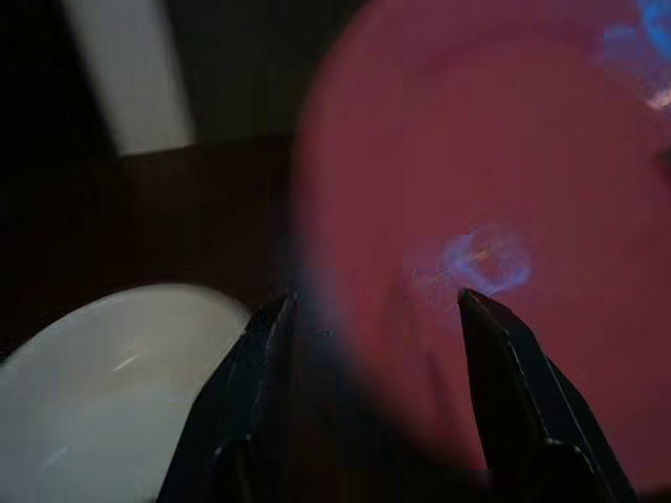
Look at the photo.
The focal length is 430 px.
Q: In this picture, how far from the camera is pixel (494, 231), in centimetres?
A: 15.6
Q: Is pixel (420, 245) or pixel (477, 303) the nearer one?
A: pixel (477, 303)
Q: What's the distance from my viewpoint to pixel (533, 393), in centimetres?
A: 7.3
Q: I want to know how far pixel (209, 459) is from the camera. [centimetres]
A: 6.5
Q: How far away does pixel (222, 469) sit from the point where this was shot, in centimetres?
A: 6.5
